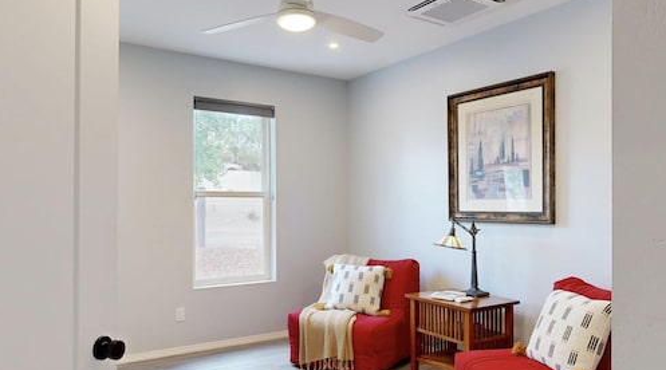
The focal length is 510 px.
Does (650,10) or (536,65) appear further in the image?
(536,65)

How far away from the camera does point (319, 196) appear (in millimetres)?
5027

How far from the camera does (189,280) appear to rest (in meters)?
4.29

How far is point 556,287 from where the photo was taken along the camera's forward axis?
2929 millimetres

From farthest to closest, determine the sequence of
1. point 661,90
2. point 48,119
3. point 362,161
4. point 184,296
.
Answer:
point 362,161 → point 184,296 → point 48,119 → point 661,90

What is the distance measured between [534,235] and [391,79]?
1.97 metres

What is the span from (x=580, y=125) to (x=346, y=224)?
8.63 feet

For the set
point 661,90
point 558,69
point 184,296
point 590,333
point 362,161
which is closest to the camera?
point 661,90

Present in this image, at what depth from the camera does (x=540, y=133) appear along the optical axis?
3332 millimetres

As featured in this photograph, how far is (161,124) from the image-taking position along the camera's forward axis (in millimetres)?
4196

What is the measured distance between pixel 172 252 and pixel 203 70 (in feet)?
5.21

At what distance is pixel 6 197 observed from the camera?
3.46 feet

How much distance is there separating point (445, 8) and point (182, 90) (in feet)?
7.56

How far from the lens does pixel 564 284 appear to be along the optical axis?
2.90 m

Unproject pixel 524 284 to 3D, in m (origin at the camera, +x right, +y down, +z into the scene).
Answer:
(1.31, 0.68, 3.46)

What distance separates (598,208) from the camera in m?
3.01

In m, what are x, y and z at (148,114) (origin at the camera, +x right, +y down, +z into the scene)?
(-1.51, -0.57, 4.14)

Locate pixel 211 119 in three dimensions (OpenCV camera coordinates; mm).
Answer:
(-1092, -582, 4535)

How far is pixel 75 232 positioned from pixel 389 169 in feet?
12.0

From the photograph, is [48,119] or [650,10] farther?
[48,119]

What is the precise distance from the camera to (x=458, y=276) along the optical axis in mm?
3955

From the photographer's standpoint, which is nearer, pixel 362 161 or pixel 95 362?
pixel 95 362

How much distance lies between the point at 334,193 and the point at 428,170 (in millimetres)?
1207
